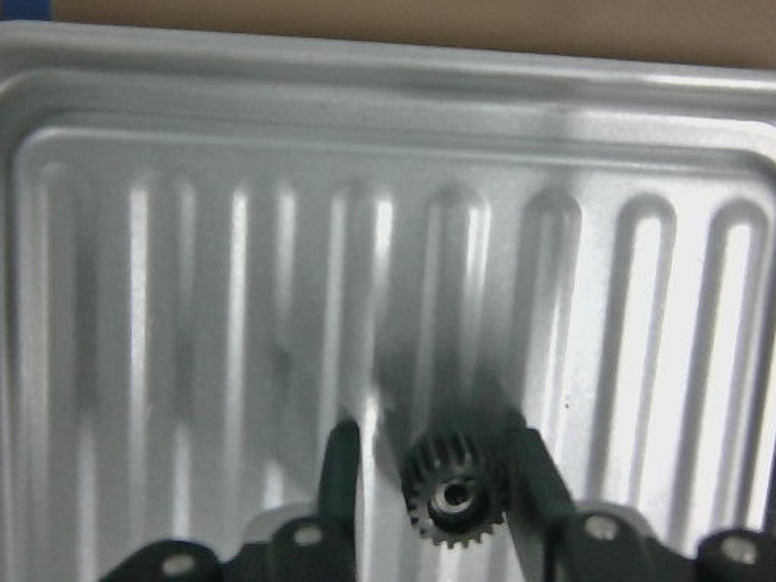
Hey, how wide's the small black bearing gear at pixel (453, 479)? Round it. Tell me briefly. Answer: The small black bearing gear at pixel (453, 479): about 2 centimeters.
